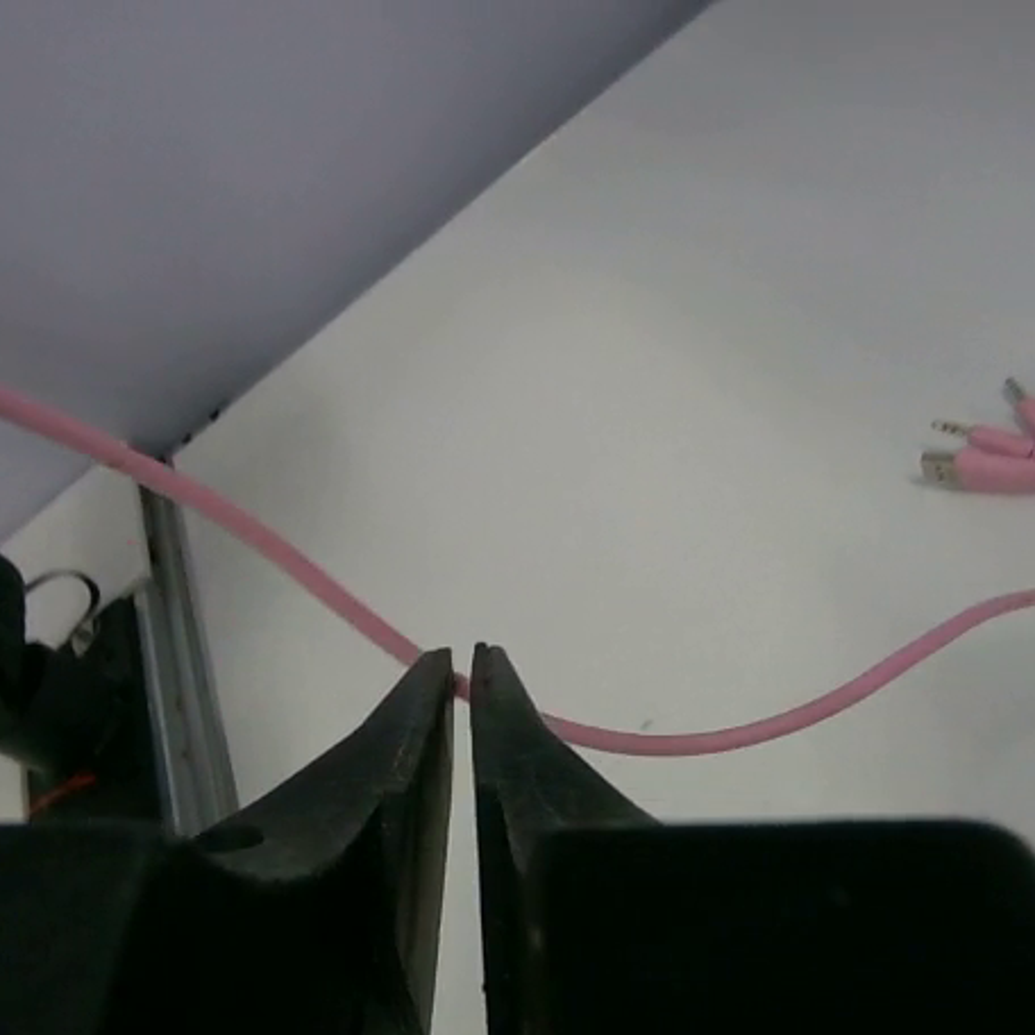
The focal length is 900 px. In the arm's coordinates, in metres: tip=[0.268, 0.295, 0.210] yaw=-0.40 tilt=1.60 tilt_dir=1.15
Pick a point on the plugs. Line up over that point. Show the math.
Plugs: at (1006, 457)
Where the gripper would land: (777, 970)
Offset right in the image ≈ 0.119 m
Offset up in the image ≈ 0.145 m
Image right, in the arm's axes = (cos(yaw), sin(yaw)) = (cos(-0.40), sin(-0.40)) = (0.921, -0.389)
Image up, in the arm's axes = (-sin(yaw), cos(yaw)) = (0.389, 0.921)
Move = offset right × image right + offset up × image up = 0.119 × (0.921, -0.389) + 0.145 × (0.389, 0.921) = (0.166, 0.087) m
New position = tip + move = (0.268, 0.295) + (0.166, 0.087) = (0.434, 0.382) m
Length of the move = √(0.166² + 0.087²) = 0.187 m
Lined up before the move (within 0.02 m)? 0.187 ≥ 0.02, so no
